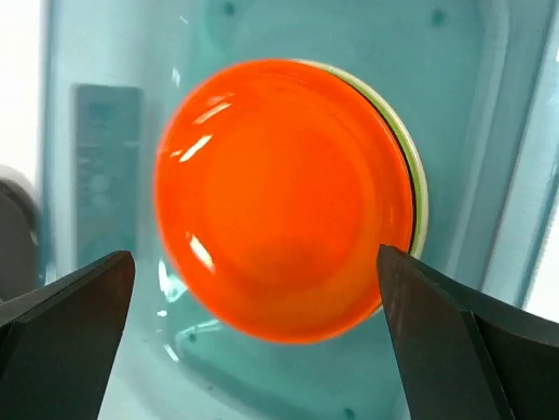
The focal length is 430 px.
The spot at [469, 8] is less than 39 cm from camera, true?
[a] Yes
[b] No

a

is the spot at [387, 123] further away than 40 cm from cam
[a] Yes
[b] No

b

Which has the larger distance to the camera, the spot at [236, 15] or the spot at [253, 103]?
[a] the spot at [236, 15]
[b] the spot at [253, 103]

a

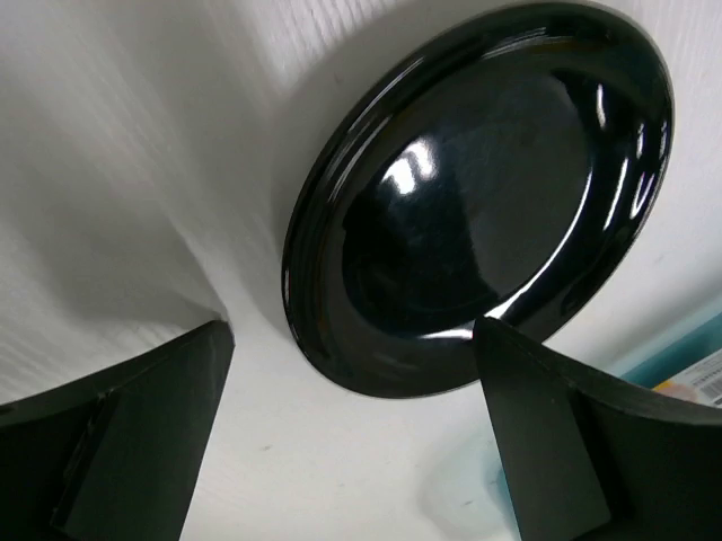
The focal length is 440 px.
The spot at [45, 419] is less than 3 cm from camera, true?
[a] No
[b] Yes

a

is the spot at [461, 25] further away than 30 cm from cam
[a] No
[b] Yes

a

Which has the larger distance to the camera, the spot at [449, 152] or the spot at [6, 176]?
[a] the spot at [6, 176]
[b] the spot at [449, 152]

b

